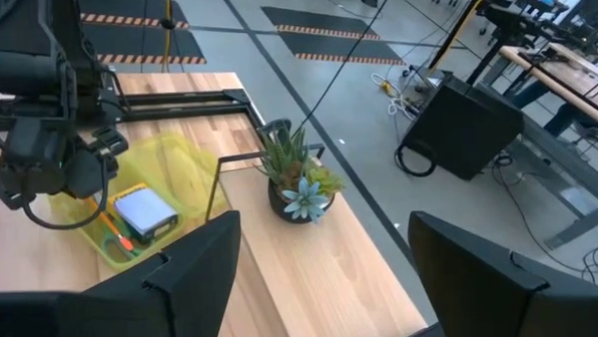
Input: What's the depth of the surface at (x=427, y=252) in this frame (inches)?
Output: It's 3.7 inches away.
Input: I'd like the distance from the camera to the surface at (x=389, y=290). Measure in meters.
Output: Roughly 0.480 meters from the viewpoint.
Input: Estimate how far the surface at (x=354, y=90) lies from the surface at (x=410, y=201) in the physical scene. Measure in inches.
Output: Approximately 49.4 inches.
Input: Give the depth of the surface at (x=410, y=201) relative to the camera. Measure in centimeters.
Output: Roughly 218.3 centimeters from the viewpoint.
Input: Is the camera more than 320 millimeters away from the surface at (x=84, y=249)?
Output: Yes.
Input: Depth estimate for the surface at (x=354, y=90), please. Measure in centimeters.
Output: Close to 299.2 centimeters.
